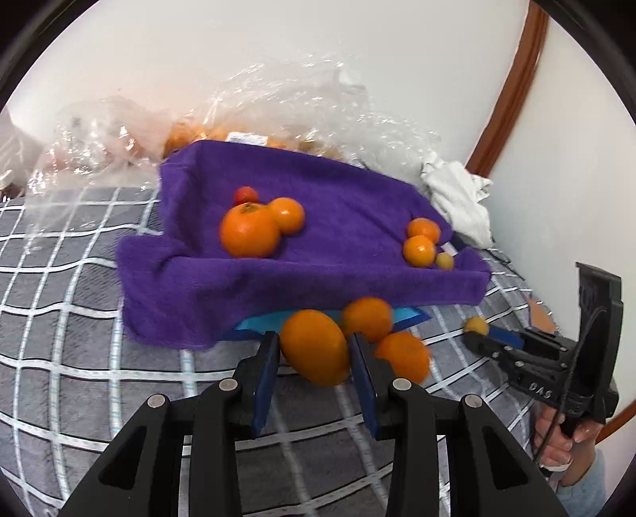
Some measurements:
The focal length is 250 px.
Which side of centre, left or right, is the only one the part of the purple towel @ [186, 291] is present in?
left
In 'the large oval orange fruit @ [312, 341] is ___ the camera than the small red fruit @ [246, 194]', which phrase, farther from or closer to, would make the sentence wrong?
farther from
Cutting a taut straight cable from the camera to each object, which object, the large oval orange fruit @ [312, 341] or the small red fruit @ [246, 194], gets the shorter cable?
the large oval orange fruit
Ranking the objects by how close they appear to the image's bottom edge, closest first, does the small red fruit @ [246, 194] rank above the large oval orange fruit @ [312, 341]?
no
